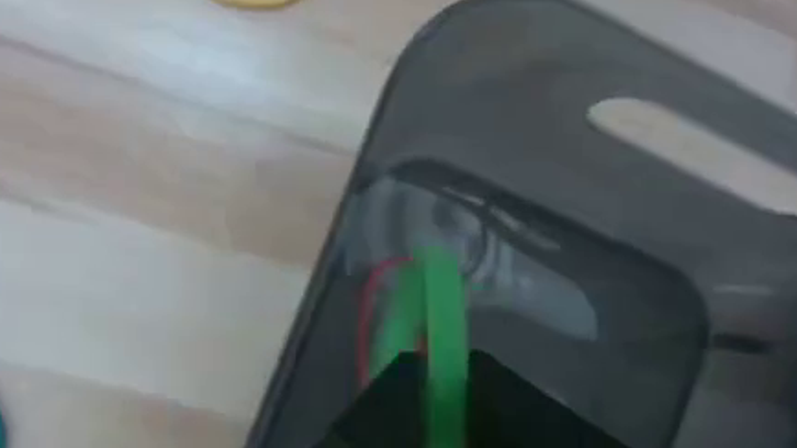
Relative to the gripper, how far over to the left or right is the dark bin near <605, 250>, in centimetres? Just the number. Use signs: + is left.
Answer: -5.7
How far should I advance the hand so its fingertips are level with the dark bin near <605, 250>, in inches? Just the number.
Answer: 3.2
